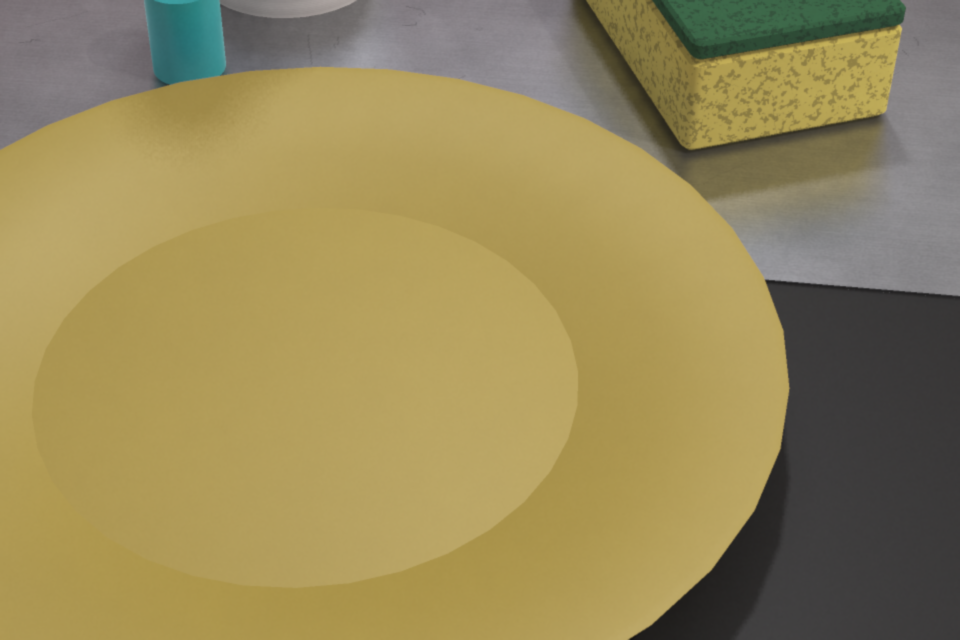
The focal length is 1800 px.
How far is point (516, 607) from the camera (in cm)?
38.2
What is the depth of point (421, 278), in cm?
47.4
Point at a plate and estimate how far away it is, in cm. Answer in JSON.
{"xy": [367, 368], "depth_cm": 44.8}
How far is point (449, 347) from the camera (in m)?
0.454
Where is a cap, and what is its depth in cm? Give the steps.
Pixel: (185, 39)
Endpoints: (150, 43), (222, 35)
Span in the image = sqrt((222 - 150)^2 + (43 - 35)^2) = 72 px
True span: about 2.1 cm
Distance from the camera = focal length * true span / span in the image = 1800 * 2.1 / 72 = 52.5 cm
